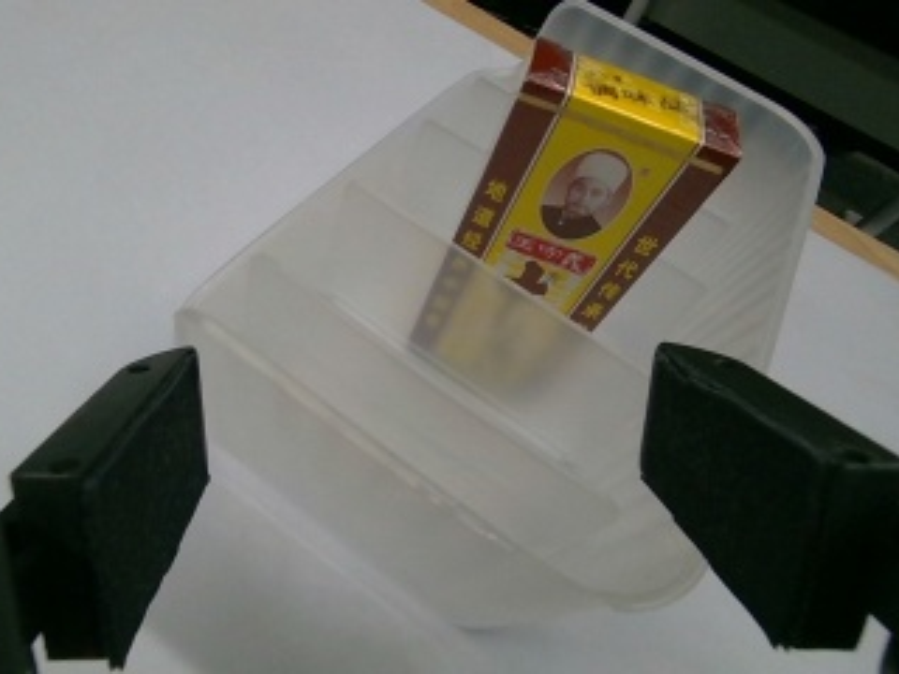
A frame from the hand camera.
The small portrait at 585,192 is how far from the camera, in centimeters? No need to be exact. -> 17cm
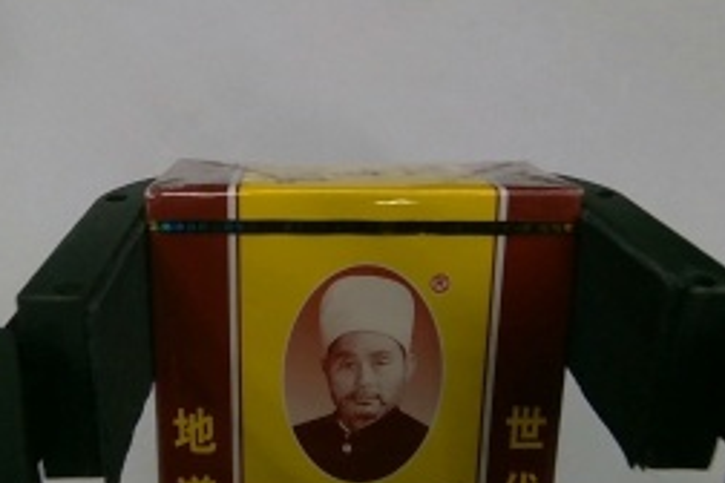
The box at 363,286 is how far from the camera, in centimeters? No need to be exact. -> 7cm
